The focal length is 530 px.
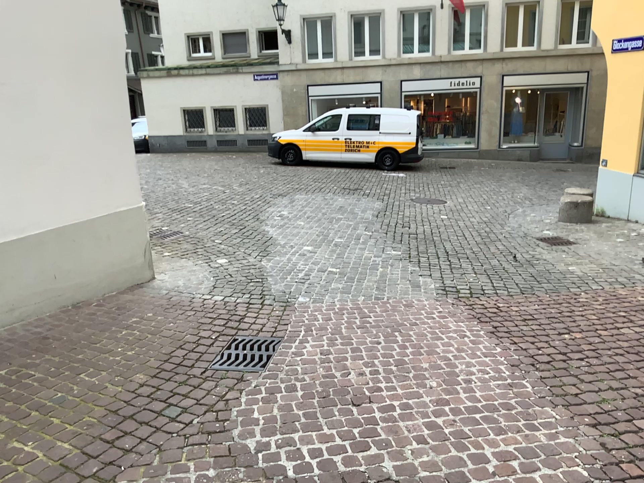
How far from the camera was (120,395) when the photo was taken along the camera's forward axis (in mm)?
3166

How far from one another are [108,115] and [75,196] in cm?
81

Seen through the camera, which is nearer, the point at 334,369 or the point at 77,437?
the point at 77,437

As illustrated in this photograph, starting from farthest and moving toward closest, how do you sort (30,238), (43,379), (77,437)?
(30,238), (43,379), (77,437)

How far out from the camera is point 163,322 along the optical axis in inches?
171

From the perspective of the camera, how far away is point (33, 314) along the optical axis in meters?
4.22

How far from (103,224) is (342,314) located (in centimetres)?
224

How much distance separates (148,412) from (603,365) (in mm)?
2912

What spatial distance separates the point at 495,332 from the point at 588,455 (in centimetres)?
167

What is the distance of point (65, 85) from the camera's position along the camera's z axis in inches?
170

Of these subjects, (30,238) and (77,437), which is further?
(30,238)

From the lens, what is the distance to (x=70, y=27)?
4.33 metres

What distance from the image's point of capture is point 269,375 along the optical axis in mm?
3457

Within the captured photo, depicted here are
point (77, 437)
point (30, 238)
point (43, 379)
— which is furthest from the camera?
point (30, 238)

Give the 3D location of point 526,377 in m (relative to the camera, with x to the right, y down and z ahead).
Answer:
(1.32, 0.86, 3.37)

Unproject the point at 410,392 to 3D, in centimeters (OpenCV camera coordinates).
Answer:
(56, 90, 318)

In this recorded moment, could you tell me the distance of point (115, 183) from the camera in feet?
15.8

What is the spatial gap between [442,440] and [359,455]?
1.46ft

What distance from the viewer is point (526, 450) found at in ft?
8.46

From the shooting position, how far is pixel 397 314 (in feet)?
14.9

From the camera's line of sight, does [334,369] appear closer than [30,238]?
Yes

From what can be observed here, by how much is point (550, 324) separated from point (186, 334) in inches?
115

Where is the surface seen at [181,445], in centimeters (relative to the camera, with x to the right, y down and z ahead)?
(-68, 102, 266)
